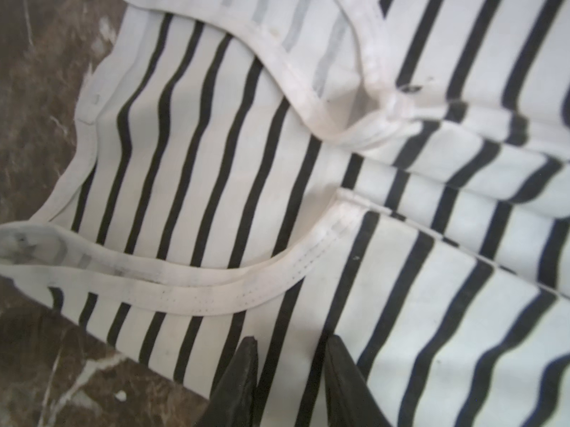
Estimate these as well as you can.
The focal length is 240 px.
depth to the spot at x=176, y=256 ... 0.11 meters
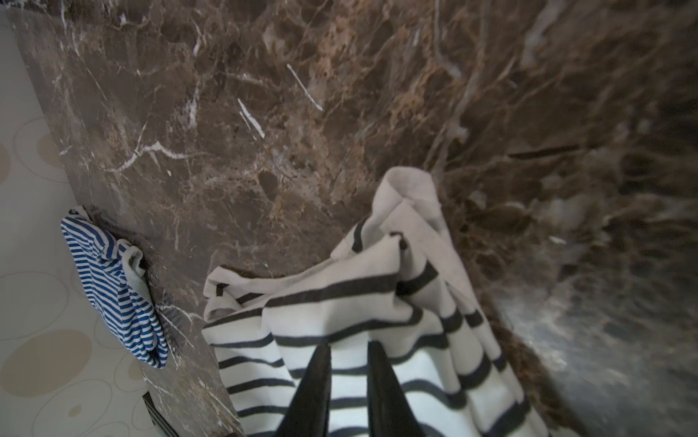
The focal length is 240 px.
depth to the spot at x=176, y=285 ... 0.27 meters
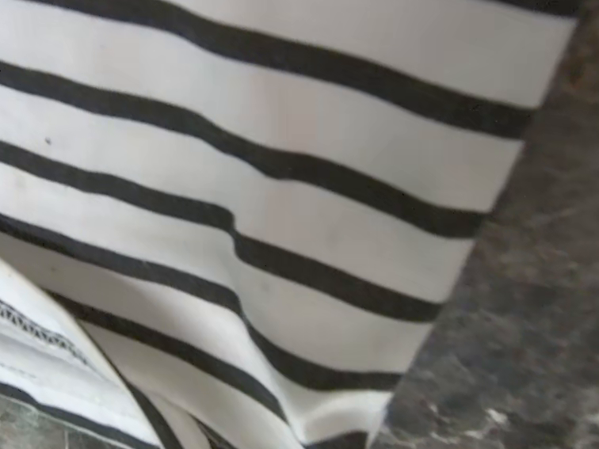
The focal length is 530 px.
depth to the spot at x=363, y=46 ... 0.10 meters
